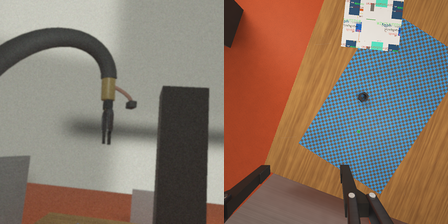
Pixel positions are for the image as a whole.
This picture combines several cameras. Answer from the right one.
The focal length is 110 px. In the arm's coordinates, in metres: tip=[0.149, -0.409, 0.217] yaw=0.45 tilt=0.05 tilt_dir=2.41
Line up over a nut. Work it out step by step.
Nut: at (365, 94)
Going straight down, the gripper lands at: (327, 127)
Error right in the picture ≈ 0.139 m
Error up in the picture ≈ 0.120 m
Picture right, in the arm's axes = (cos(yaw), sin(yaw)) = (cos(0.45), sin(0.45)) = (0.900, 0.435)
Picture up, in the arm's axes = (-sin(yaw), cos(yaw)) = (-0.435, 0.900)
Move = error right × picture right + error up × picture up = 0.139 × (0.900, 0.435) + 0.120 × (-0.435, 0.900) = (0.073, 0.168) m
Target = tip + move = (0.149, -0.409) + (0.073, 0.168) = (0.222, -0.241) m
Distance to move = √(0.073² + 0.168²) = 0.183 m
Already lined up (within 0.02 m)? 0.183 ≥ 0.02, so no
